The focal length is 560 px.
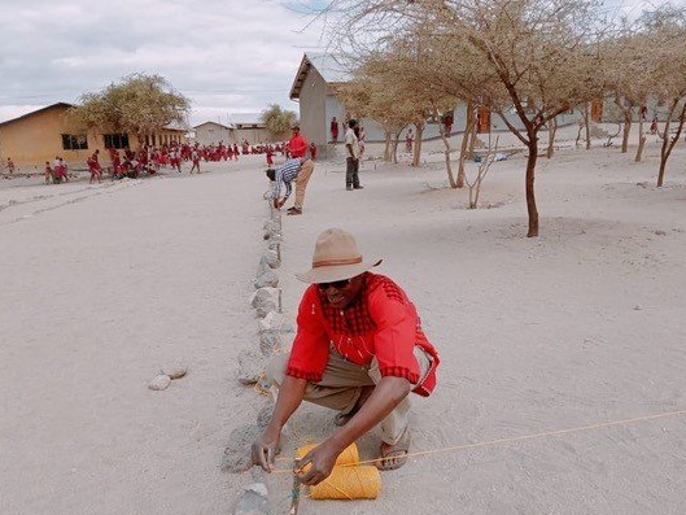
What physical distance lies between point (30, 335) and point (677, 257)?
6982 millimetres

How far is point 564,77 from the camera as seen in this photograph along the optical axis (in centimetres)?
713

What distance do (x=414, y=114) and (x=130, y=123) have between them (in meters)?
18.7

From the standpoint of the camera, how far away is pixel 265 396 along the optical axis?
11.6 feet

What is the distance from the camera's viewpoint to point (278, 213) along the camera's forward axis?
1093 cm

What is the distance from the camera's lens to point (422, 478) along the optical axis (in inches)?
103

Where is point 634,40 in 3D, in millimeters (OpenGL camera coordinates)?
(3678, 2727, -7175)

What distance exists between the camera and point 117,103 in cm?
3000

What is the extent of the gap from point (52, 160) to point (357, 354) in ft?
113

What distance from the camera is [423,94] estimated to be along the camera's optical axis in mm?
9723

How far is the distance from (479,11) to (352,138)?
8185 millimetres

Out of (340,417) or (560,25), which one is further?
(560,25)

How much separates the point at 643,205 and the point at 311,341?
32.1ft

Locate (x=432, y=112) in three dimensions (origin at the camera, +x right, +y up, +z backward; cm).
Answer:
(279, 453, -1765)

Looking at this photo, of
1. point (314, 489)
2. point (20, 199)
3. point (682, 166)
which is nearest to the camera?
point (314, 489)

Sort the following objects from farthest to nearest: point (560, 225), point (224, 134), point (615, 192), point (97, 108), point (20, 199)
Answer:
point (224, 134)
point (97, 108)
point (20, 199)
point (615, 192)
point (560, 225)

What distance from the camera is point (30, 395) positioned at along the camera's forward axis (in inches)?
147

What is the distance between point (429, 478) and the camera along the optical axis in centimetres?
262

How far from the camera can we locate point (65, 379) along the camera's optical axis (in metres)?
3.96

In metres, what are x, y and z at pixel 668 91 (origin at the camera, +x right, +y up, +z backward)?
(5.96, 3.03, -10.40)

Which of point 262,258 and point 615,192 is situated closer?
point 262,258

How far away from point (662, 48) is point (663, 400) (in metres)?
5.80

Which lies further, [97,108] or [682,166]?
[97,108]
